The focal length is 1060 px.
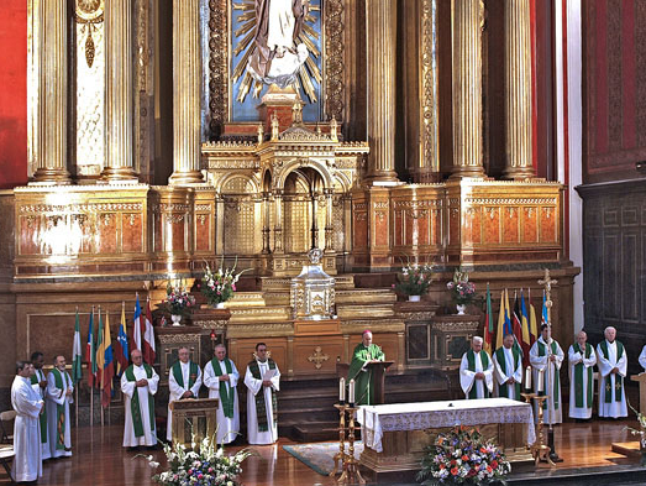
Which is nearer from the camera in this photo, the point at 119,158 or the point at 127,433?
the point at 127,433

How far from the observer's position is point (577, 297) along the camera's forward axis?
1975 centimetres

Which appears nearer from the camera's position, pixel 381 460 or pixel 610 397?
pixel 381 460

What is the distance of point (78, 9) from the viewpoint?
18060mm

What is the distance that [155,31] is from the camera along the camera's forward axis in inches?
740

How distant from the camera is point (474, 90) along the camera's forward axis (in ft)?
62.1

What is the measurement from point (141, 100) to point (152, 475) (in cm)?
800

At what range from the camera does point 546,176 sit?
2022 centimetres

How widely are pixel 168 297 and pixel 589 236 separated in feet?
26.5

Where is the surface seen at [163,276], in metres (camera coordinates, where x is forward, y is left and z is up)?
(17.57, 2.61, -0.54)

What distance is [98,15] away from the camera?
711 inches

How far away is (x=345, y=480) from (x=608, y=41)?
10.7 meters

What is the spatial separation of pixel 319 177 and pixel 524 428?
753 cm

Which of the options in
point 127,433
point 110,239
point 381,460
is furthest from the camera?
point 110,239

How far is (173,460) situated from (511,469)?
3895 millimetres

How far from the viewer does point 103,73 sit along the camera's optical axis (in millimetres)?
17990

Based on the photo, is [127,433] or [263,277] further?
[263,277]

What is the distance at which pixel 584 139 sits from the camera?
19.9m

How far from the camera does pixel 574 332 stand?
19671 millimetres

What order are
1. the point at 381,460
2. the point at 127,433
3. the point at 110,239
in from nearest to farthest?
the point at 381,460 → the point at 127,433 → the point at 110,239

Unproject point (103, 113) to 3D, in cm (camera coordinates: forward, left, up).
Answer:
(1797, 369, 218)

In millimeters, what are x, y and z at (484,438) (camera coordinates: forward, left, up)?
(12341, -1879, -2265)

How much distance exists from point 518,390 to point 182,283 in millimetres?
5700
